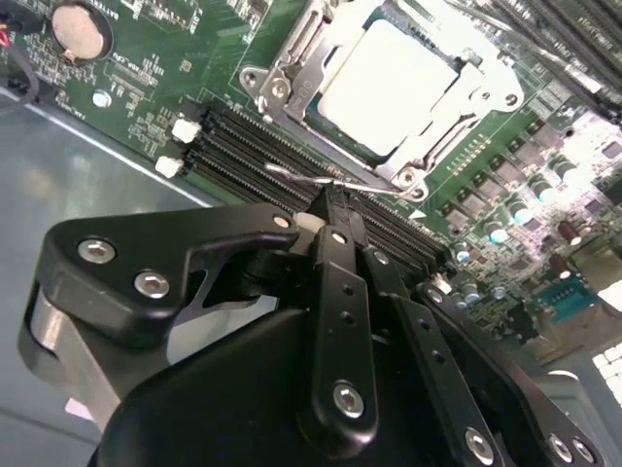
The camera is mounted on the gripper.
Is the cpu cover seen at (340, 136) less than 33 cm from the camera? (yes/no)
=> yes
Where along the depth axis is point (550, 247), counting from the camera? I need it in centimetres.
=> 20.1 cm
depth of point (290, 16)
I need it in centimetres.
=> 14.8 cm
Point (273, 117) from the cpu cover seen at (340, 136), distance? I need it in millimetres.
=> 31 mm
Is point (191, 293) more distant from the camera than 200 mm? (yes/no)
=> no
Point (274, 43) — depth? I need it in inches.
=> 6.1 in
